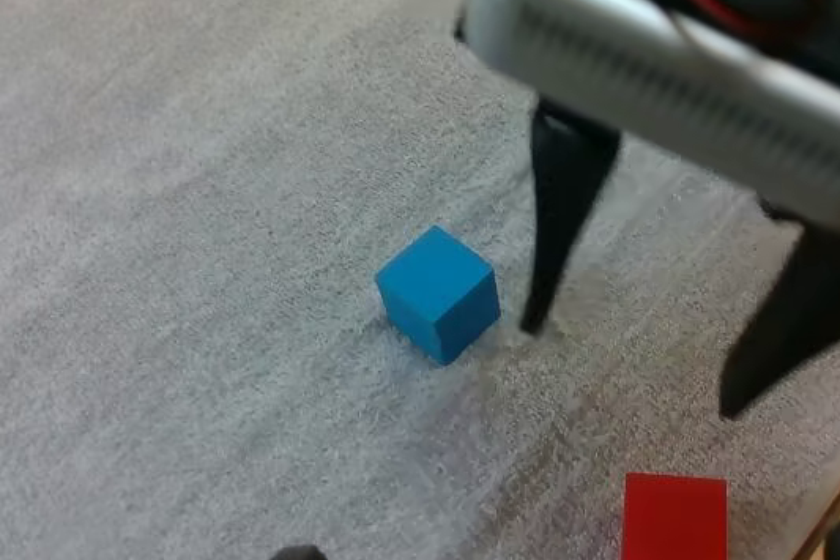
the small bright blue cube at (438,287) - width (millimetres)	52
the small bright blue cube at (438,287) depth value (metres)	0.422
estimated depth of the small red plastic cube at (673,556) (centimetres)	33.1
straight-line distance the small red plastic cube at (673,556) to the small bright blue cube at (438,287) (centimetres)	15.8
